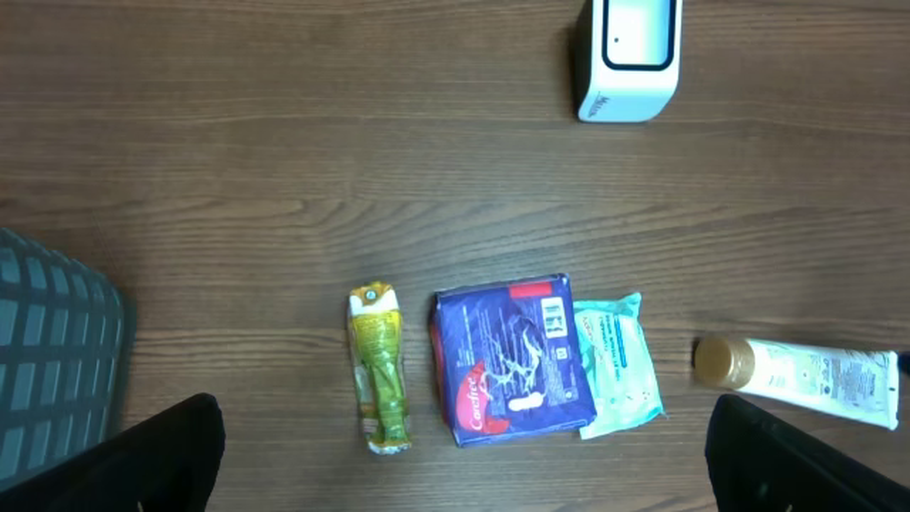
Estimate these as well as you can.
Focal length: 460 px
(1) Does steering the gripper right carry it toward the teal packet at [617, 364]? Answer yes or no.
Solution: Yes.
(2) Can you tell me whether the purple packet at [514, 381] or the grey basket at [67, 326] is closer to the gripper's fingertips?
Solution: The purple packet.
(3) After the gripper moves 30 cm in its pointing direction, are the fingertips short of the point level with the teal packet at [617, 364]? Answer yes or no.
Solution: No.
